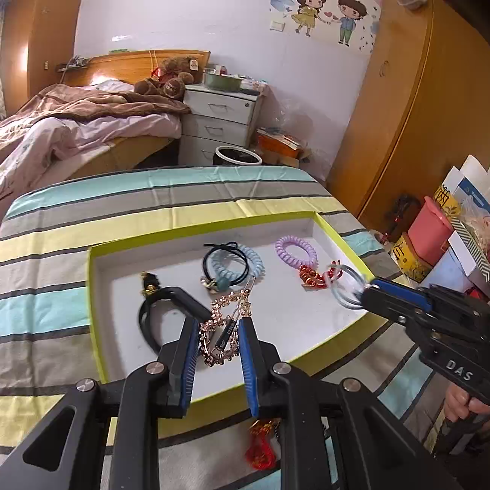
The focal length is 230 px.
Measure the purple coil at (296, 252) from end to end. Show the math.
Real size ~ 5.7 cm
Edge pixels: (275, 242), (317, 263)
Size in pixels = sqrt((317 - 275)**2 + (263 - 242)**2) = 47 px
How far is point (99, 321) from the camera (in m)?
0.161
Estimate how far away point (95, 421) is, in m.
0.054
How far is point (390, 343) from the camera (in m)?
0.205
